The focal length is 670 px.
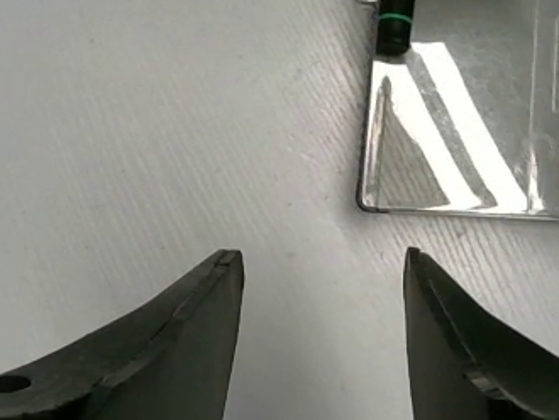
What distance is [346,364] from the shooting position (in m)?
0.309

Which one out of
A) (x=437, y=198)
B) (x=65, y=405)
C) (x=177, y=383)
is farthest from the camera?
(x=437, y=198)

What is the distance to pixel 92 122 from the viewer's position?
0.324 metres

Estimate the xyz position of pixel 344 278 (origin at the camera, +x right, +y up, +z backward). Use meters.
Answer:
(0.031, -0.032, -0.310)

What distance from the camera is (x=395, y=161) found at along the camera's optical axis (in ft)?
1.020

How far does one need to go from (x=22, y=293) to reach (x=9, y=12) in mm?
134

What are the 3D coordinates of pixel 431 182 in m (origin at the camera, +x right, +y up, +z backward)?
(0.072, 0.013, -0.309)

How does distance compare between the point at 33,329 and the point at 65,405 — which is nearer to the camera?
the point at 65,405

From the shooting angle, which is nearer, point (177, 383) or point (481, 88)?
point (177, 383)

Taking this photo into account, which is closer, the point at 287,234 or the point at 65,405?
the point at 65,405

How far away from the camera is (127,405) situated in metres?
0.078

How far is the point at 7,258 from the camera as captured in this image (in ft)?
1.062

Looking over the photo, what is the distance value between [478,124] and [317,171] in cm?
8.0

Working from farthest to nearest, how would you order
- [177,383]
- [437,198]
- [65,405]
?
[437,198]
[177,383]
[65,405]

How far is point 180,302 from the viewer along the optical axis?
4.44 inches

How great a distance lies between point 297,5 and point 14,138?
5.83 inches

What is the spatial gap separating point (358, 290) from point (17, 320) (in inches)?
6.25

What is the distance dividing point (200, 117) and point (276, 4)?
6.6cm

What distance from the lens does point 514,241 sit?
0.305m

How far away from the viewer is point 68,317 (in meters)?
0.320

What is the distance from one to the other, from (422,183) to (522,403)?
25.0 centimetres

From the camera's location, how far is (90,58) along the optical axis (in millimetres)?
325

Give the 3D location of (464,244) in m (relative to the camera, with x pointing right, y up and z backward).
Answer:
(0.088, -0.016, -0.306)
